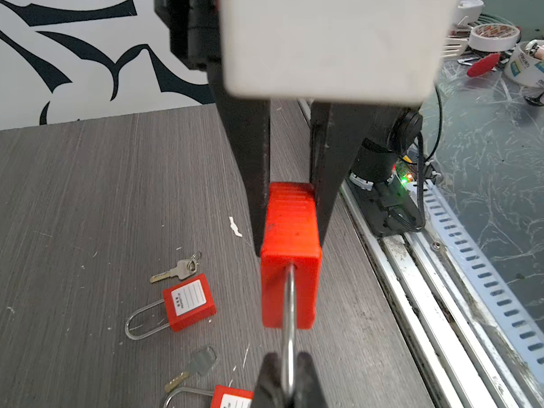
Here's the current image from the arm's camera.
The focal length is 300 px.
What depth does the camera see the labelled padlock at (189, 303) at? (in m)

0.305 m

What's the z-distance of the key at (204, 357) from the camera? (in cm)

29.1 cm

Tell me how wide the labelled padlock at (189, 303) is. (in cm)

3.4 cm

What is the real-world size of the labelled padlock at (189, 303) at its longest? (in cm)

9.6 cm

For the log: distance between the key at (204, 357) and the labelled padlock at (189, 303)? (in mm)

50 mm

